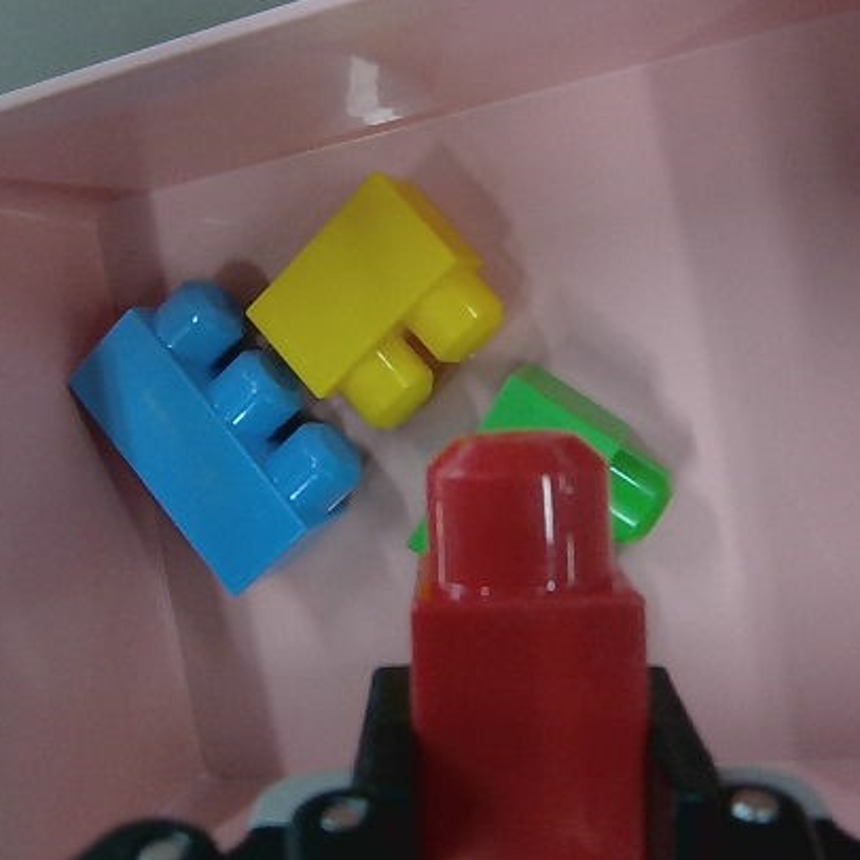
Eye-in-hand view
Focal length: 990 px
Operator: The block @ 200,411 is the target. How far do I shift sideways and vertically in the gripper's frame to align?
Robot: 93 millimeters to the left and 26 millimeters up
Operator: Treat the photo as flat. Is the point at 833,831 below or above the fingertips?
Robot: below
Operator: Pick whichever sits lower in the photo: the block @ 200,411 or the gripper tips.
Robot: the gripper tips
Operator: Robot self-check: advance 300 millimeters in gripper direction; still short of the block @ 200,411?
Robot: no
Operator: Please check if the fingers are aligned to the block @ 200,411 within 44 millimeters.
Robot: no
